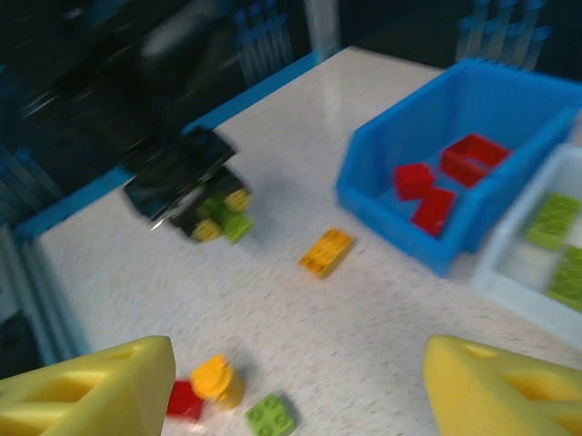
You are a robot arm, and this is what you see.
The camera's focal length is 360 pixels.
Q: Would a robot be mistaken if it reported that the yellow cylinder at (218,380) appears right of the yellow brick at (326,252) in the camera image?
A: yes
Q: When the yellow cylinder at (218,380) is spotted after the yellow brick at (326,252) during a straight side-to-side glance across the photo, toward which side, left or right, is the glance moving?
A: left
